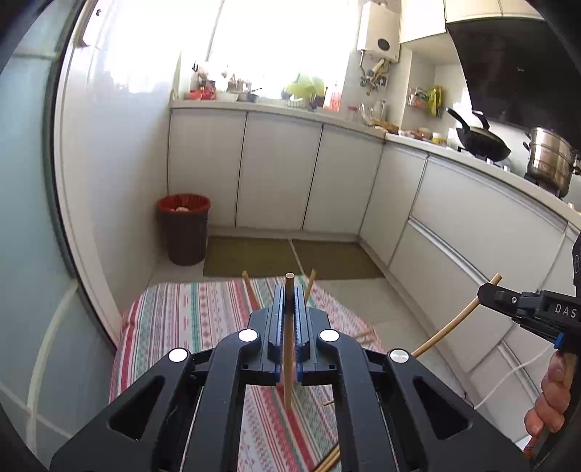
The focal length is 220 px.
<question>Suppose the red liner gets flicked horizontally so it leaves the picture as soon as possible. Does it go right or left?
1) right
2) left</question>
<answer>2</answer>
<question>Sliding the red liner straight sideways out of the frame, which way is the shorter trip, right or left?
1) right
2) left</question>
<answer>2</answer>
